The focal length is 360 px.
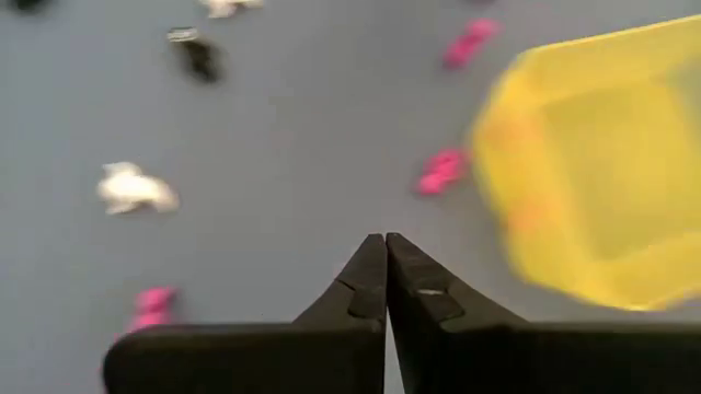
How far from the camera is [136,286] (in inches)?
7.27

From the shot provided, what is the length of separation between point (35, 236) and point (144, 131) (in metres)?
0.076

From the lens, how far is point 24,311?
0.175 m

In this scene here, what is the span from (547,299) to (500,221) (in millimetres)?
55

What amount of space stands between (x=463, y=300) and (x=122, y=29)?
246mm

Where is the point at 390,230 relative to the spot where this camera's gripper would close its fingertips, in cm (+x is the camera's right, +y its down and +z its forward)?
(1.4, 0.1, 10.2)

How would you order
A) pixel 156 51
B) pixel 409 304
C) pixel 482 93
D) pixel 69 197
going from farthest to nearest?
pixel 482 93 → pixel 156 51 → pixel 69 197 → pixel 409 304

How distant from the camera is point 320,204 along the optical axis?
0.208 metres

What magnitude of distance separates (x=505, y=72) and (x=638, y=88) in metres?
0.096

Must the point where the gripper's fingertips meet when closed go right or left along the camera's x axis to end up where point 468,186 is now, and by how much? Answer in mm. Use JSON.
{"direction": "right", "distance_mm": 64}

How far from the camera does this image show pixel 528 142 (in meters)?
0.175

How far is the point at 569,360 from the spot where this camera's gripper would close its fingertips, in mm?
74

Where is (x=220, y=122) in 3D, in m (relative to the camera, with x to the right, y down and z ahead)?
(-0.075, -0.045, 0.209)

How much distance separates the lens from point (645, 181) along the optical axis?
0.244 meters

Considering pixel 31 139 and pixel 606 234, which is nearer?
pixel 31 139

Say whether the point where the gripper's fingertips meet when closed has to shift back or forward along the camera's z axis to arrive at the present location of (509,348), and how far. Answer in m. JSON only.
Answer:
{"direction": "back", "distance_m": 0.071}

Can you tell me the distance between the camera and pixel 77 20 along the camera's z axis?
0.210m

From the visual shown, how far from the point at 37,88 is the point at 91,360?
151mm

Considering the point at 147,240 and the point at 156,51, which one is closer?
the point at 147,240

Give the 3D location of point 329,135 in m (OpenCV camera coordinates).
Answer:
(-0.012, -0.038, 0.218)

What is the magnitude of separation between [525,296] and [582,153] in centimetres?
10.6

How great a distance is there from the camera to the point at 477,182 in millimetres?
226

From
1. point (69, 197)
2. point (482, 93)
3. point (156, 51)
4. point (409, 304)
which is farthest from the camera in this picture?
point (482, 93)

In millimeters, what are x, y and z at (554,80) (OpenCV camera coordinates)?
(117, -67, 201)

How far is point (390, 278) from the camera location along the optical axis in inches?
3.34

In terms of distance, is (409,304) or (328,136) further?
(328,136)

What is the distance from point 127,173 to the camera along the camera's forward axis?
0.614ft
